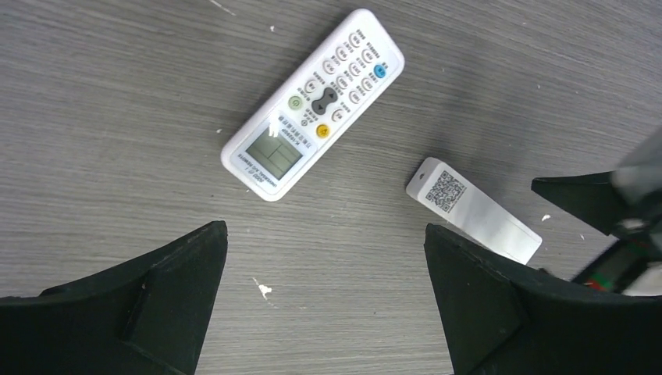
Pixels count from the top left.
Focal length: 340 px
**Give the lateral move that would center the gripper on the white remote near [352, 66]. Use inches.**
Right 0.7 inches.

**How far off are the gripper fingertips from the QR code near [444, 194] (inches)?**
5.7 inches.

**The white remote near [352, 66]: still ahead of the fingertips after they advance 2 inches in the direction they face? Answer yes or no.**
Yes.

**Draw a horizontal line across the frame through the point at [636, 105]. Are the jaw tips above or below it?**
Below.

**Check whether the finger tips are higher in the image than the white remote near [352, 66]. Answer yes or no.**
No.

